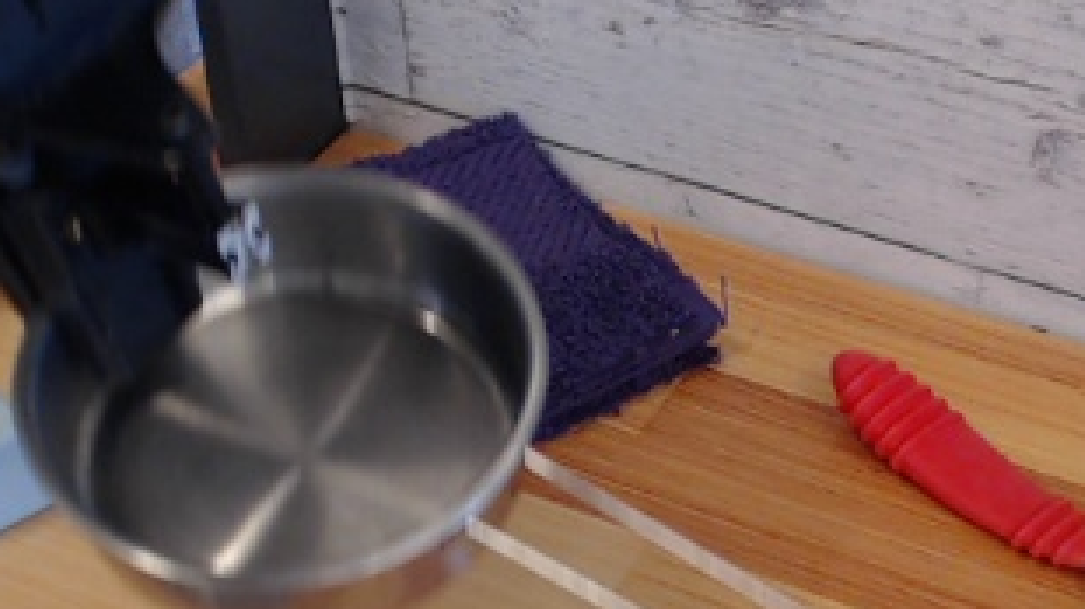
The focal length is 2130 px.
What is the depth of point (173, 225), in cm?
37.6
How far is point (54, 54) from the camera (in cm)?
37.2
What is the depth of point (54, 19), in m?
0.370
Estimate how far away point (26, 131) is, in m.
0.369
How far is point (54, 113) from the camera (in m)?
0.369
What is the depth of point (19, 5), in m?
0.363
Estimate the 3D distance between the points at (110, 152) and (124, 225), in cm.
2.6
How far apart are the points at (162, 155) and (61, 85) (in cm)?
3.2
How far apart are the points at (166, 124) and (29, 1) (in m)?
0.033
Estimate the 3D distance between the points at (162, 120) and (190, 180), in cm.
1.1
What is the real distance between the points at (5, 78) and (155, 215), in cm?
3.3
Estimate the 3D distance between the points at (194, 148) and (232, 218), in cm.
1.8
